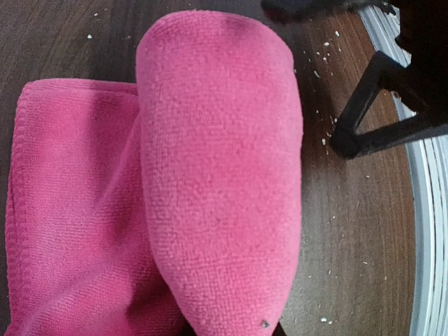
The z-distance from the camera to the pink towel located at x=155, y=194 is 5 cm.
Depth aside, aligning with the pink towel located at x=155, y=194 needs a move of 2 cm left and 6 cm up.
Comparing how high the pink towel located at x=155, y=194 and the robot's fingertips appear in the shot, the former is higher.
